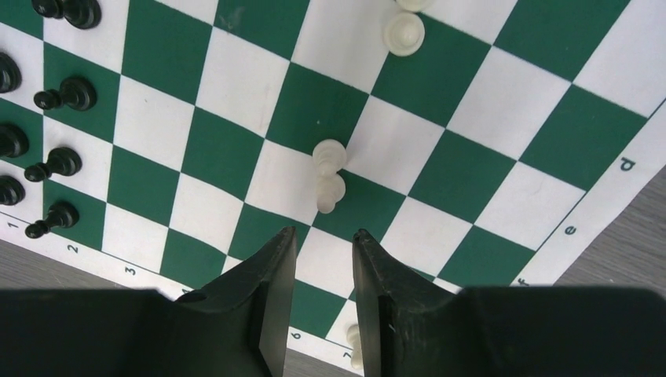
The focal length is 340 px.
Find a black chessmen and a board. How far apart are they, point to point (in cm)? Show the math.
Black chessmen: at (77, 94), depth ≈ 15.6 cm
Board: at (498, 129), depth ≈ 14.9 cm
Difference across the image ≈ 19.2 cm
Depth difference = 15.6 − 14.9 = 0.7 cm
Total distance = √(difference across the image² + depth difference²) = √(19.2² + 0.7²) = 19.2 cm
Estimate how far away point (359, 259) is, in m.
0.111
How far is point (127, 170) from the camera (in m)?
0.179
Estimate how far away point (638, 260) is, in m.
0.170
